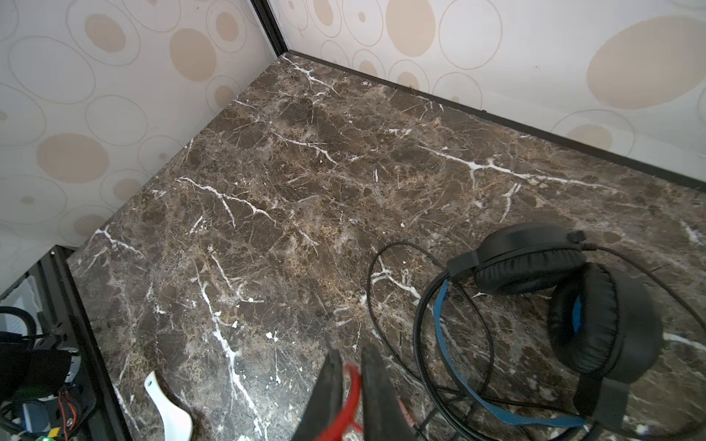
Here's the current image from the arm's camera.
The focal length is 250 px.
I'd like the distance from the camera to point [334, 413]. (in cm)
6.6
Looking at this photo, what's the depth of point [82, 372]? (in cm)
39.5
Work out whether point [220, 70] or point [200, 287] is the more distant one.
point [220, 70]
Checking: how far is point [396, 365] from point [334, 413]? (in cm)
27.8
